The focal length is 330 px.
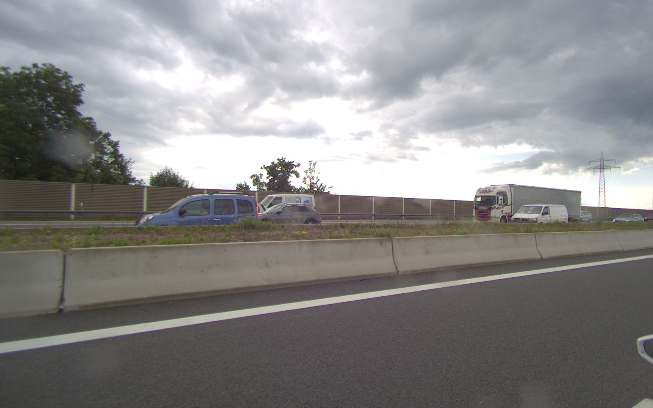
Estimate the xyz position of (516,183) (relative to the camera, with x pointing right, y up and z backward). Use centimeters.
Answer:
(1879, 220, -3361)

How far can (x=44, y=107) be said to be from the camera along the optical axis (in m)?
30.6

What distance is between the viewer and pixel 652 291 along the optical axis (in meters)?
6.27

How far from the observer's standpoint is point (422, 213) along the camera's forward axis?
43362 mm

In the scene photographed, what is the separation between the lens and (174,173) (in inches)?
1286

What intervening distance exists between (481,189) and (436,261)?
2844 centimetres

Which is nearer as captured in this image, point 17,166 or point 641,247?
point 641,247

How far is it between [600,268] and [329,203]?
3073 centimetres

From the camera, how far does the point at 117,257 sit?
5013 mm

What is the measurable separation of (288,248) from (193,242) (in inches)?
68.7

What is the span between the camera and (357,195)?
40.7m

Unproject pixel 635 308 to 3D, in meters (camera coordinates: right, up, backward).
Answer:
(4.78, -1.53, -5.22)

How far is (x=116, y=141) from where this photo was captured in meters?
36.7

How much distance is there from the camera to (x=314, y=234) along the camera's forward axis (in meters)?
8.27

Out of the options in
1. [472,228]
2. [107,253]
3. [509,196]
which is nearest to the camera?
[107,253]

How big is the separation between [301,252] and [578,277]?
20.5 ft

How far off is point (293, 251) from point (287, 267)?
11.9 inches

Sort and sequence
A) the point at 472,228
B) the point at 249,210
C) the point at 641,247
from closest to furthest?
the point at 249,210 < the point at 472,228 < the point at 641,247

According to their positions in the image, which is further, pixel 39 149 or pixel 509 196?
pixel 509 196

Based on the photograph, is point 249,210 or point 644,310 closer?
point 644,310

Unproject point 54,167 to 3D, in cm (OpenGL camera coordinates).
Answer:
(-2391, 323, -2918)

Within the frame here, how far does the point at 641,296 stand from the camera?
5897mm

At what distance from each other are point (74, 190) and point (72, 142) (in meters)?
6.29
